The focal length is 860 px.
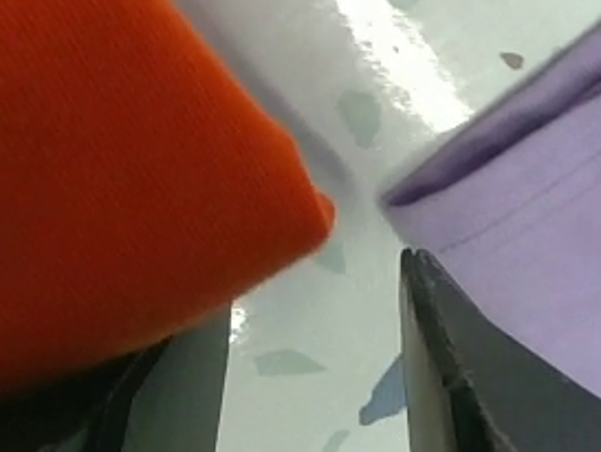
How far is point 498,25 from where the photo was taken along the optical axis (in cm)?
15.5

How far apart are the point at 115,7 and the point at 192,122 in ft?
0.051

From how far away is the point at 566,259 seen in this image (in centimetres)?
18.5

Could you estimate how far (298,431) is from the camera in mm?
190

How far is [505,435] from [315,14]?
0.092 metres

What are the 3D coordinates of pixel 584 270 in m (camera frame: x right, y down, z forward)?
(0.063, 0.010, 0.188)

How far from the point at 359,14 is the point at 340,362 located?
74 millimetres

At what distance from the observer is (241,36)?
0.145 metres

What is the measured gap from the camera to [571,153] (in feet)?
0.561

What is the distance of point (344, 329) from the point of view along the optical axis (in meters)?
0.180

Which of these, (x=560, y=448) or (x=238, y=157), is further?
(x=238, y=157)

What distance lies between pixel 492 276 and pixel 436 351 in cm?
8.8

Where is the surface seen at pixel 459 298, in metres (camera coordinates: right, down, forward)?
(0.022, 0.010, 0.117)

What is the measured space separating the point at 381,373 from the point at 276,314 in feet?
0.097

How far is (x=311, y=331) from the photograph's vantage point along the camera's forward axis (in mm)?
178

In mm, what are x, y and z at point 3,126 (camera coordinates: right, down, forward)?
(-32, -11, 93)

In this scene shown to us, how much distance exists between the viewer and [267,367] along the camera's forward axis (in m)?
0.180

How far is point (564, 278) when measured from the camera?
18.7cm

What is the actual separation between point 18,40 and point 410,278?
0.063m

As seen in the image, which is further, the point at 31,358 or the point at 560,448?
the point at 31,358
